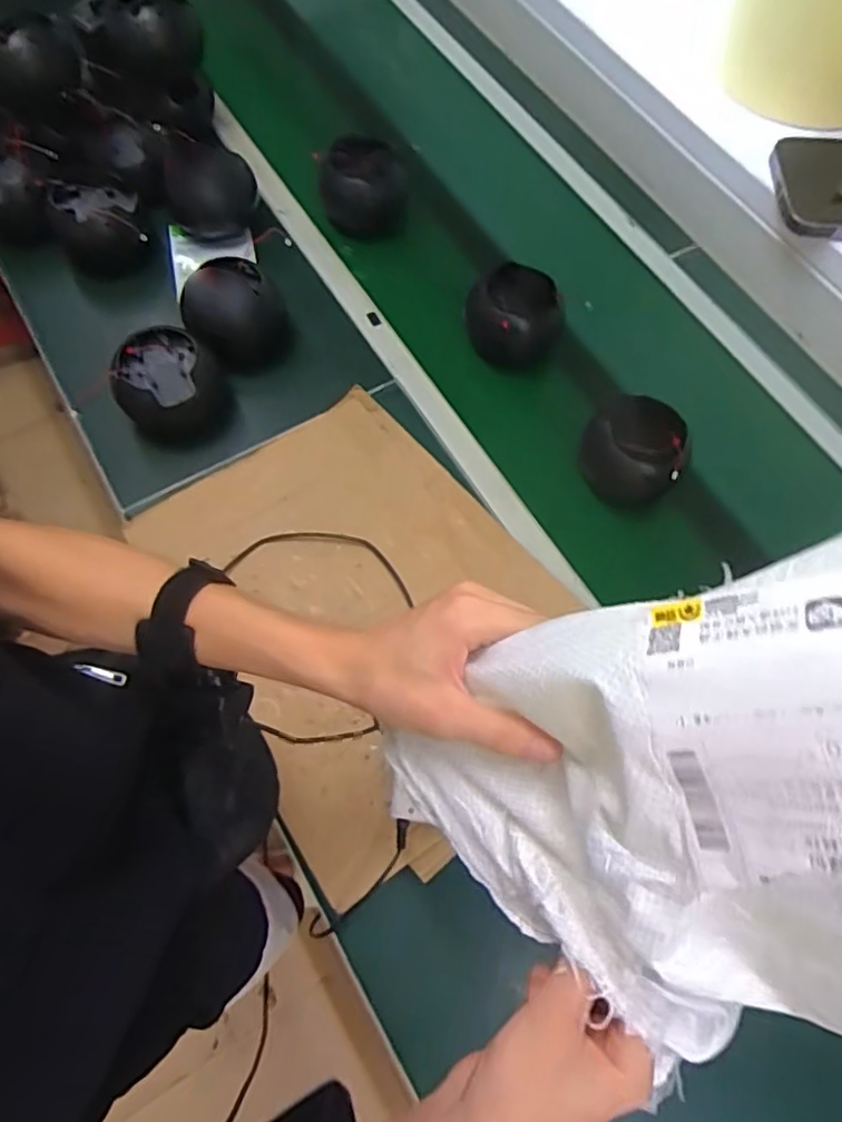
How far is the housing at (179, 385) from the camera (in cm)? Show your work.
Edges: (110, 385), (231, 386)
True span ≈ 15.6 cm
Span in pixels = √((231 − 110)² + (386 − 385)²) = 121 px
Focal length ≈ 660 px
Distance = focal length × true span / span in pixels = 660 × 15.6 / 121 = 85.1 cm
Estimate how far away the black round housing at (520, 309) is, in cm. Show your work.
Edges: (514, 261), (514, 372)
True span ≈ 15.3 cm
Span in pixels = 372 − 261 = 111 px
Distance = focal length × true span / span in pixels = 660 × 15.3 / 111 = 91.0 cm
